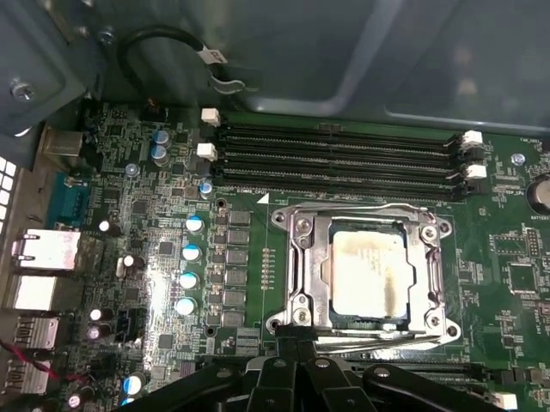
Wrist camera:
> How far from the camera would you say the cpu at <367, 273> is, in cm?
17.7 cm
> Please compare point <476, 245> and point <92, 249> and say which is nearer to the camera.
point <92, 249>
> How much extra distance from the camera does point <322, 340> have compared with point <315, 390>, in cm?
7.4 cm
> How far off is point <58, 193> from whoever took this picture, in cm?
17.1 cm
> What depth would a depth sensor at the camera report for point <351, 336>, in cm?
17.3 cm
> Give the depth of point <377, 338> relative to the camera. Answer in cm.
17.5 cm
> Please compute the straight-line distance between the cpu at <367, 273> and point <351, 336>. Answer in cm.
3.3 cm
